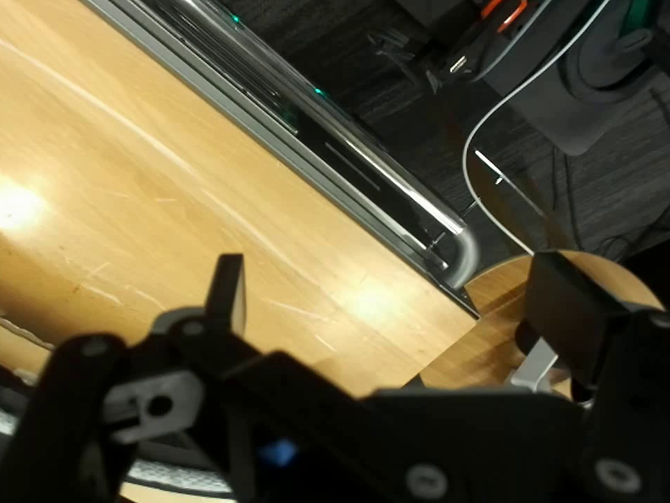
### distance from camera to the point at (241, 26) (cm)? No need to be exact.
About 42 centimetres

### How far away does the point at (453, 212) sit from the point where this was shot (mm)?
About 506 millimetres

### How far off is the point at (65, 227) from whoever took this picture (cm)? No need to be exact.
About 46 centimetres

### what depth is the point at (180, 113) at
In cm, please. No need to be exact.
About 42 centimetres

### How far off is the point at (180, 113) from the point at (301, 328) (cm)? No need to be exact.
About 24 centimetres

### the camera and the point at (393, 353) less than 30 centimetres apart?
No

